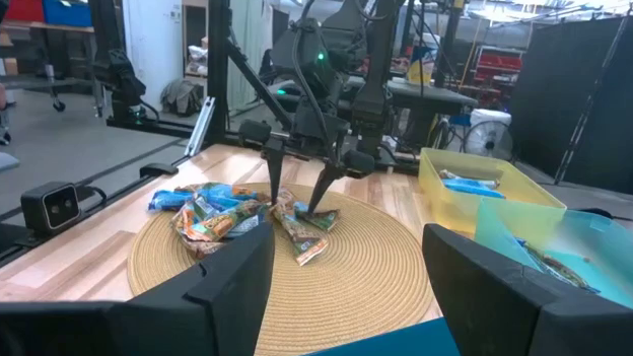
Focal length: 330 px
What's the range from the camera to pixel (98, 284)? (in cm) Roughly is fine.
About 31 centimeters.
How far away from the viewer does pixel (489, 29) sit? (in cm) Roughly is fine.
455 centimeters from the camera.
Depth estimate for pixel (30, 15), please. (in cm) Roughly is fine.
272 centimeters from the camera.
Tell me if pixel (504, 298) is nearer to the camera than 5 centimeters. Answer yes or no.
no
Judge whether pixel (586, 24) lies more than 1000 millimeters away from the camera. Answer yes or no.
yes
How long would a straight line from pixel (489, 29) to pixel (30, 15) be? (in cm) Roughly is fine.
Just about 517 centimeters.
